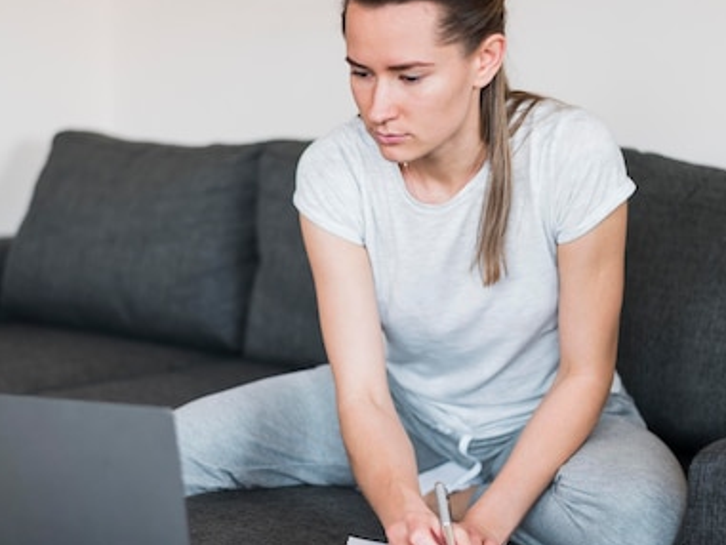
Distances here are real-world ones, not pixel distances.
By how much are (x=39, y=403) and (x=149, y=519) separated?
14cm

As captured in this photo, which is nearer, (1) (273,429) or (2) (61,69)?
(1) (273,429)

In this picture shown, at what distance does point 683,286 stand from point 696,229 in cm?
9

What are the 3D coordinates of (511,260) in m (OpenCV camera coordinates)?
(0.19, -0.02, 1.93)

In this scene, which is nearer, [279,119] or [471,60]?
[471,60]

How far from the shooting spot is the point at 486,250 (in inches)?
75.5

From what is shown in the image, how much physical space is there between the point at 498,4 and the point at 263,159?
45.2 inches

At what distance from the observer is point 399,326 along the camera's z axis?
6.58 feet

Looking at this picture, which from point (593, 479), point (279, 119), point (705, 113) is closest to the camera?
point (593, 479)

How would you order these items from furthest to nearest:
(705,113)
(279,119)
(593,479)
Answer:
(279,119) → (705,113) → (593,479)

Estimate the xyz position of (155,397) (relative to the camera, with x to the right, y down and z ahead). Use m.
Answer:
(-0.35, 0.21, 2.55)

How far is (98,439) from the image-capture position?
130cm

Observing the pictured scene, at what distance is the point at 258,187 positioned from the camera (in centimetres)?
298

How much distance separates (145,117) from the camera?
3.94 meters

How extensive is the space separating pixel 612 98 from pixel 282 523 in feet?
4.07

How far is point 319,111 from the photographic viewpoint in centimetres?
340

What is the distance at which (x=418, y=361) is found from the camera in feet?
6.74

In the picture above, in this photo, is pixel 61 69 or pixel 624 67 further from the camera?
pixel 61 69

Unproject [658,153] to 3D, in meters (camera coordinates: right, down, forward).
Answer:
(0.50, -0.20, 2.55)

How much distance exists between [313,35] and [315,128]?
21 centimetres

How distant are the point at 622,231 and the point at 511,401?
0.28 metres

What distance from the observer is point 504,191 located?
191cm

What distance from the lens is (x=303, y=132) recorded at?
11.3 ft
